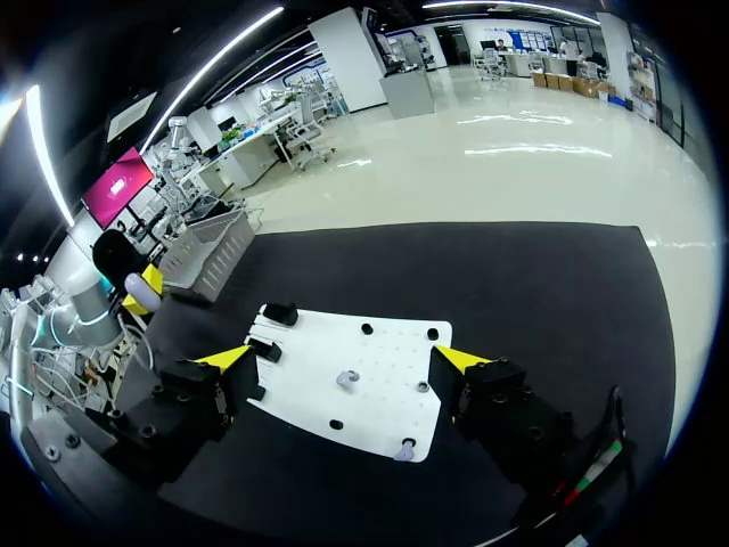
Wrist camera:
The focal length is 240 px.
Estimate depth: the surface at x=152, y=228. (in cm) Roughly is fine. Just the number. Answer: 130
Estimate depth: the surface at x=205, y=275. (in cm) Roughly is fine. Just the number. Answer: 44
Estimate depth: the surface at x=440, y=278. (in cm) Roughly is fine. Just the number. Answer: 30
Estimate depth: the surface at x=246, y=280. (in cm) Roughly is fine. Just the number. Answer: 47
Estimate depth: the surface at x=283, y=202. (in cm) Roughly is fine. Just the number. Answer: 262
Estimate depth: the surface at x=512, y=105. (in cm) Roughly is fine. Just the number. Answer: 251
